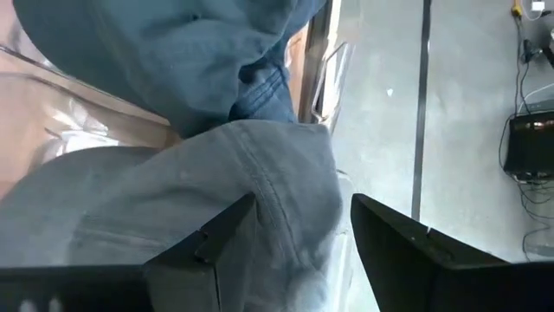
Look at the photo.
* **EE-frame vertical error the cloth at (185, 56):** up by 5.3 cm
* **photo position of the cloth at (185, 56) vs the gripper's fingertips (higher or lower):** higher
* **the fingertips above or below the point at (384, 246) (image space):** above
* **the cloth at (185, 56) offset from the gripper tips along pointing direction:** 6.3 cm
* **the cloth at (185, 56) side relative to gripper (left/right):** left
